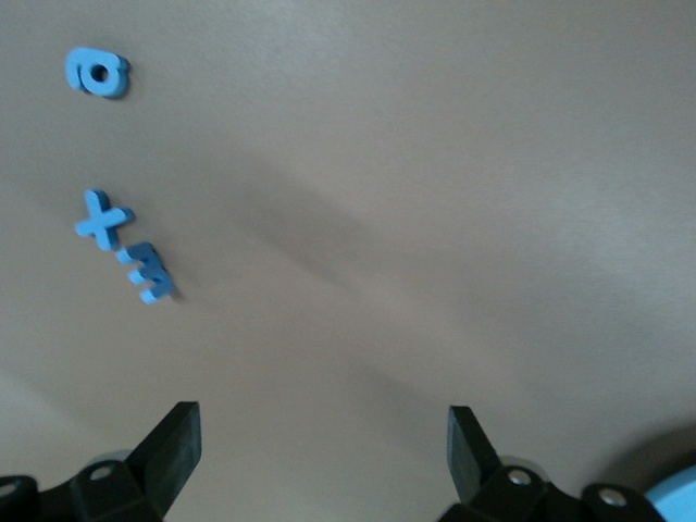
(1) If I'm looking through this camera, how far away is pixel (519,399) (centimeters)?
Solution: around 26.4 cm
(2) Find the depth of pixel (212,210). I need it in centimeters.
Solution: around 25.9 cm
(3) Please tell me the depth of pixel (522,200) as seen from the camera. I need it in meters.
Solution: around 0.232 m
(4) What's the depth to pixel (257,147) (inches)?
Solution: around 9.6 in
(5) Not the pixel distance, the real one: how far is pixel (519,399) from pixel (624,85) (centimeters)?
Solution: around 18.6 cm
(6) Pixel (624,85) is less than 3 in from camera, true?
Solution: no
